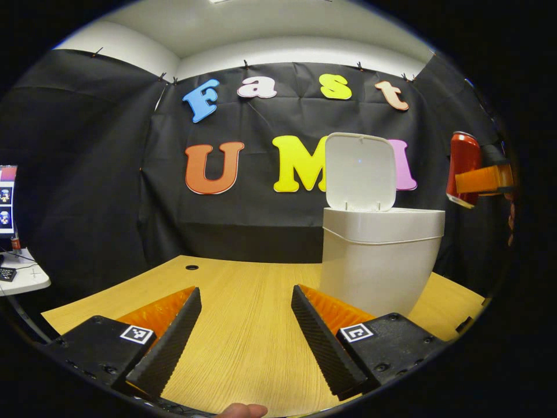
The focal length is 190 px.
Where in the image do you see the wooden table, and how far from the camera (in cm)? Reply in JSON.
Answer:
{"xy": [251, 342], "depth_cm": 25.5}

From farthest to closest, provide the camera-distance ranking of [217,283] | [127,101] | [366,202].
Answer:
[127,101] → [217,283] → [366,202]

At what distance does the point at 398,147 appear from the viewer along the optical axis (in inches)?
29.40

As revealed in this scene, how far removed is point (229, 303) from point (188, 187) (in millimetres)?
642

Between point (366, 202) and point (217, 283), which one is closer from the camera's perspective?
point (366, 202)

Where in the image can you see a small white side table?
[19,276]

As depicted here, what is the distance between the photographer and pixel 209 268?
63.3 cm

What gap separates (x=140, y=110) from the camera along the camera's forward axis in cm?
69.0

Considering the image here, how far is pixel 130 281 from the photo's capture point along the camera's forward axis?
0.390 metres

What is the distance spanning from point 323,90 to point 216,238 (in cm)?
103.9

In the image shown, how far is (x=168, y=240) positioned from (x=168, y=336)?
886mm

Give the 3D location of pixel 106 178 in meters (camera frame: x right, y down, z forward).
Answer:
(-0.766, -0.169, 0.557)

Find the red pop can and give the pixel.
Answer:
(461, 167)

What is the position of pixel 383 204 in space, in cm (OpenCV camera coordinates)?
(24.9, -1.3, 38.5)

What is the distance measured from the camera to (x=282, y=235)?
2.532 feet

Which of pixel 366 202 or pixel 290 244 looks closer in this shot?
pixel 366 202

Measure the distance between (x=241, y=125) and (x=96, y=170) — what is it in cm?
74.0

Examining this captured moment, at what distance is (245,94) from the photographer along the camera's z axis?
82.2cm

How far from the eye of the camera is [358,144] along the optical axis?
0.377 meters

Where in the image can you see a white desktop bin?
(382, 260)

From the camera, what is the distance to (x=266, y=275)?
24.02 inches
